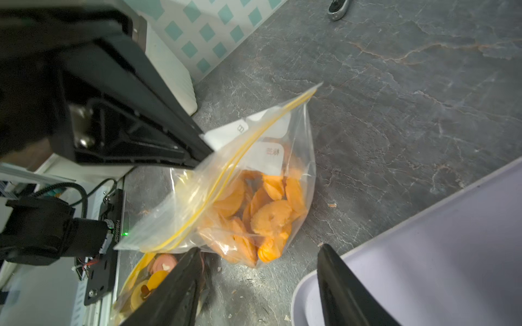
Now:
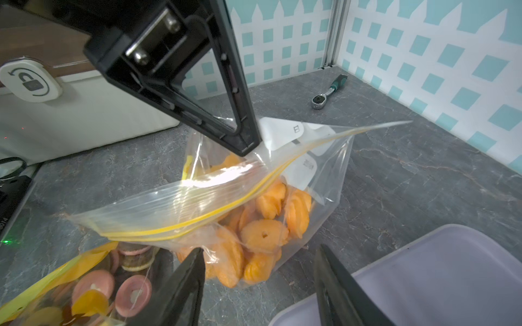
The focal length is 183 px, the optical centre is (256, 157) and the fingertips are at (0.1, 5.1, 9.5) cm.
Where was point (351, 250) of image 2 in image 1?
[390, 199]
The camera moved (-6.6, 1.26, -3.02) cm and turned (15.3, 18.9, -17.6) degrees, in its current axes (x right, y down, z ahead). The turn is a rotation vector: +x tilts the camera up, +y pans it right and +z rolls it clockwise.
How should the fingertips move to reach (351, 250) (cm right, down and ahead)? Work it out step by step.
Match in image 1: (390, 199)
Lens distortion: small
With the camera's turn undone = (390, 199) rotated by (-15.3, -18.9, 17.6) degrees = (299, 273)
Shift in x = 299 - 351 = -52 px
Pixels from centre = 299 - 256 = 43 px
Depth = (focal length · move right - pixels from centre · move ahead) / shift = (183 · (-6.6) - 43 · (-3.02)) / (-52) = (-1207.8 - (-129.86)) / (-52) = -1077.94 / (-52) = 20.7 cm
Right of the camera ≈ 10.7 cm
Down from the camera ≈ 9.8 cm
Offset = (right, down, depth) - fingertips = (10.7, 9.8, 20.7) - (0.1, 5.1, 9.5) = (10.6, 4.7, 11.2) cm
Between the fingers? no
